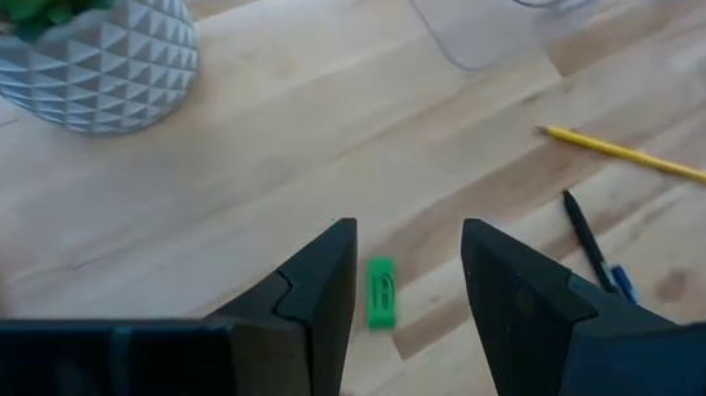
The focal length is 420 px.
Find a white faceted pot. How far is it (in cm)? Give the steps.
Position in the image: (101, 78)
Opposite edges: (18, 105), (183, 4)
Span in the image = sqrt((183 - 18)^2 + (105 - 4)^2) = 193 px
Real span: about 11.3 cm
Depth = focal length * real span / span in the image = 420 * 11.3 / 193 = 24.6 cm
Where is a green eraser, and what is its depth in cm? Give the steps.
Position in the image: (380, 265)
Opposite edges: (380, 258), (382, 328)
Span in the image = sqrt((382 - 380)^2 + (328 - 258)^2) = 70 px
Real span: about 4.8 cm
Depth = focal length * real span / span in the image = 420 * 4.8 / 70 = 28.8 cm
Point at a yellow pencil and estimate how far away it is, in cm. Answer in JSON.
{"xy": [560, 133], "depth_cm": 35.7}
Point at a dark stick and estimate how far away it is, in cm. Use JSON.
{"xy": [572, 207], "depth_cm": 33.9}
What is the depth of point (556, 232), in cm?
33.5
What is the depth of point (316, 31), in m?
0.35
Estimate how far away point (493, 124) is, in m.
0.35
